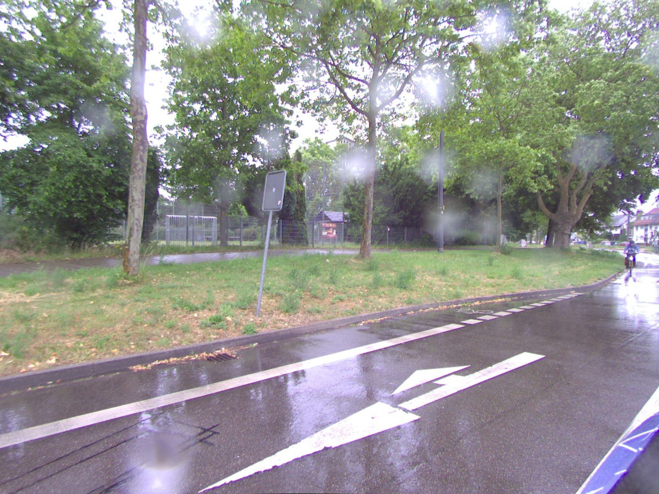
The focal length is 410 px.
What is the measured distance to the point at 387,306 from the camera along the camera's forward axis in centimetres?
884

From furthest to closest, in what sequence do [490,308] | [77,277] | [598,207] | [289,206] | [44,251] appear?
[598,207] → [289,206] → [44,251] → [490,308] → [77,277]

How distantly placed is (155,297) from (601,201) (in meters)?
42.6

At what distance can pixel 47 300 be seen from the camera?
6391mm

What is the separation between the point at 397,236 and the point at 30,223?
75.4ft

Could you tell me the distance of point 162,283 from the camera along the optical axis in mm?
8189

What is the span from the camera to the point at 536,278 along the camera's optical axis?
14.2m

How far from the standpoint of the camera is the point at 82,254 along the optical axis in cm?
1341

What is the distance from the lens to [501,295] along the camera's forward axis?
11372 millimetres

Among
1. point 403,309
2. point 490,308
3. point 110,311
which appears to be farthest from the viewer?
point 490,308

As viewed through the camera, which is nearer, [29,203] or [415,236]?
[29,203]

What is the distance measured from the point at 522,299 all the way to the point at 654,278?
381 inches

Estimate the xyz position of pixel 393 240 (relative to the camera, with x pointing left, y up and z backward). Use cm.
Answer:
(-446, 44, -2924)

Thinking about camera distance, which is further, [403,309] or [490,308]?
[490,308]

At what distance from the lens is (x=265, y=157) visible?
2108 centimetres

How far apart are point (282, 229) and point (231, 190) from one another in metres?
3.71

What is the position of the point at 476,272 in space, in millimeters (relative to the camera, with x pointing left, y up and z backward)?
(-5088, -851, -14564)

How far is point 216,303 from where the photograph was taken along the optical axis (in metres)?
7.21

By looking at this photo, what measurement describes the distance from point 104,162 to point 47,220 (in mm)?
2753

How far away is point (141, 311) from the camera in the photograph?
6306 mm

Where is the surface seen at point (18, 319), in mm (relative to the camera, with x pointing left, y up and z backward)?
(4307, -966, -5424)

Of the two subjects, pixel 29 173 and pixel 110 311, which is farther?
pixel 29 173

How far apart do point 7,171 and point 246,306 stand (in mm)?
11002
